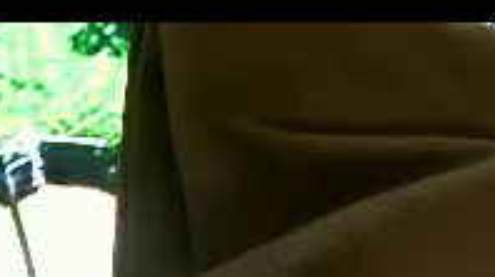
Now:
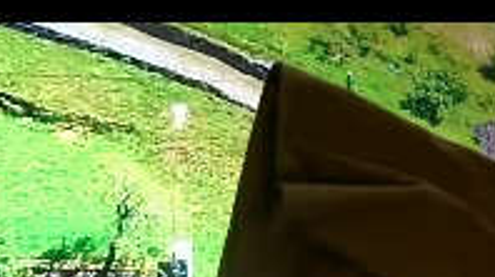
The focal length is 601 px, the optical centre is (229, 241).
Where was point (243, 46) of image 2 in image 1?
out of view
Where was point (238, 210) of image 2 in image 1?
out of view
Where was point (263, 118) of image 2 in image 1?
[152, 91]
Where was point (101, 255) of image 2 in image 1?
out of view
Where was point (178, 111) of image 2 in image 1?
out of view
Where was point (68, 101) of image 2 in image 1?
out of view
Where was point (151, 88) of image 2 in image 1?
out of view
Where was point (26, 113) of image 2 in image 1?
out of view
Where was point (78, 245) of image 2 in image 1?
out of view
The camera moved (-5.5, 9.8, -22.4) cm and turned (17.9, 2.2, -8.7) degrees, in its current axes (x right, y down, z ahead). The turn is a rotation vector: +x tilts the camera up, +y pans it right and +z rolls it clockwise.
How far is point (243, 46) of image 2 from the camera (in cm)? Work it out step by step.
Match in image 1: out of view, so can't triangulate
Depth by eye ≈ 43.5 cm
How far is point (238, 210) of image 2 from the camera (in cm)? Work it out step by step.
Match in image 1: out of view, so can't triangulate
Depth by eye ≈ 41.0 cm
